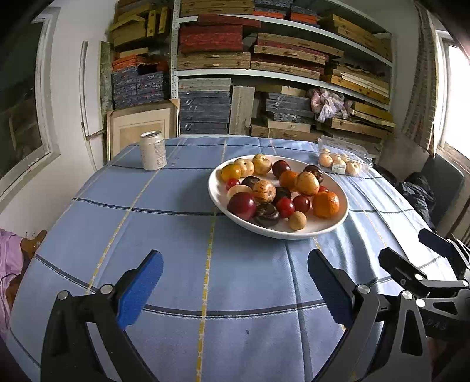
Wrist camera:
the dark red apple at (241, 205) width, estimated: 0.038m
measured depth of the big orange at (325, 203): 0.262m
